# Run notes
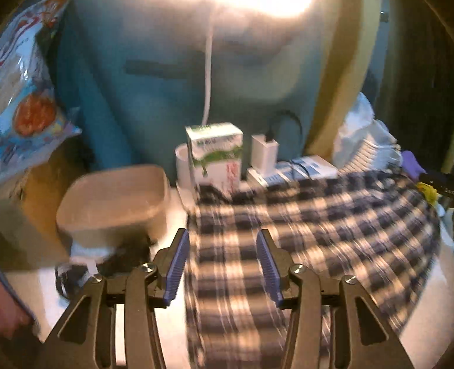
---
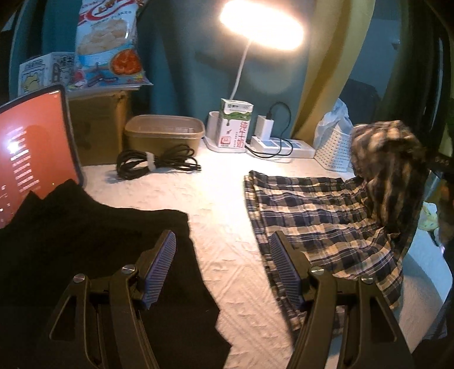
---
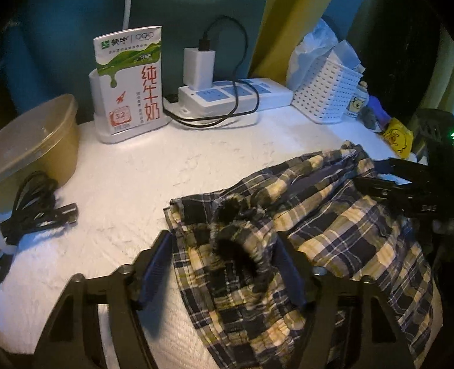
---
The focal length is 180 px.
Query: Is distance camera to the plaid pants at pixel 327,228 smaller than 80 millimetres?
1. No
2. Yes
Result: 1.
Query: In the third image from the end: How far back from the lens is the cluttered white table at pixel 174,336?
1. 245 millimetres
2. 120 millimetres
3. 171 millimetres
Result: 2.
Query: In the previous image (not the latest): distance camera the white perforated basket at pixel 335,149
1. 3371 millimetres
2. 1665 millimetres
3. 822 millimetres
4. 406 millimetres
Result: 4.
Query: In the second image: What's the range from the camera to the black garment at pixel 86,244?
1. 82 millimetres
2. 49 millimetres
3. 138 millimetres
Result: 3.
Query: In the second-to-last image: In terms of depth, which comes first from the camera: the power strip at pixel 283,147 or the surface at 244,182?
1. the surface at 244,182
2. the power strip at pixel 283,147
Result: 1.
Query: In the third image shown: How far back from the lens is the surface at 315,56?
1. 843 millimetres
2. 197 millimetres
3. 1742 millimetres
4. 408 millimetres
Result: 2.
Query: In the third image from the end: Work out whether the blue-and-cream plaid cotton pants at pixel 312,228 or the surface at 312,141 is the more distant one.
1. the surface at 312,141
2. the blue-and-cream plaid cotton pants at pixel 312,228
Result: 1.
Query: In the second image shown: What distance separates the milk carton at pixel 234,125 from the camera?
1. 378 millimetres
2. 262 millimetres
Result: 1.
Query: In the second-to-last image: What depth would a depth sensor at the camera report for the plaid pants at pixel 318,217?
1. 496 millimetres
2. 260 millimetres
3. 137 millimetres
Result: 2.
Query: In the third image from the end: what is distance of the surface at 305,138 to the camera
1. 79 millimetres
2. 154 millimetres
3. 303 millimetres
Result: 3.
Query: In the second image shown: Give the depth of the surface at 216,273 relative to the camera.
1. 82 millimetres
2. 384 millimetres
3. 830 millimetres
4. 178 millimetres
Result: 4.
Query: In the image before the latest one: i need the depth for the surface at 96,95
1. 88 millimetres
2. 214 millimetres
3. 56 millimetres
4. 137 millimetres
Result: 2.
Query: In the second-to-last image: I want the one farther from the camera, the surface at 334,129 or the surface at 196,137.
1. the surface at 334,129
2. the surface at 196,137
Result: 1.
